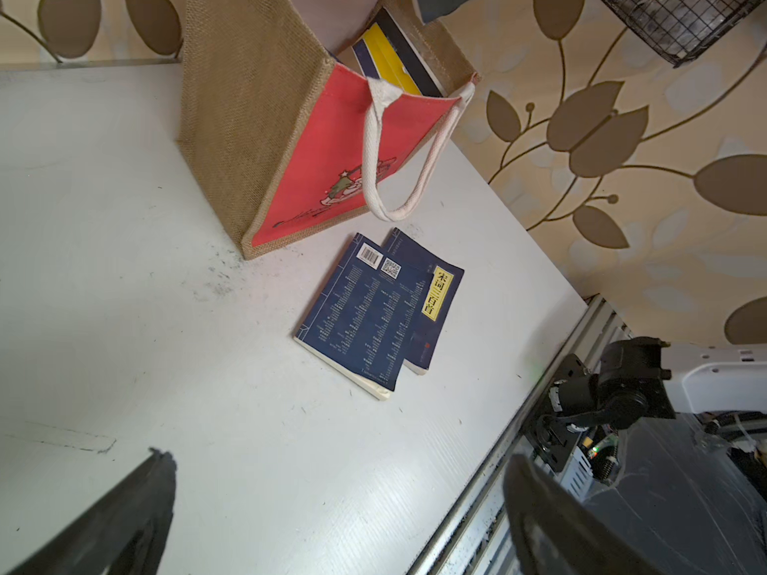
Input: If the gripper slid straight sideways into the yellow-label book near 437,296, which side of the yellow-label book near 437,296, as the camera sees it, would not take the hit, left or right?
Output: Right.
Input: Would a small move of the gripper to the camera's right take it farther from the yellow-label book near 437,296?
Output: No.
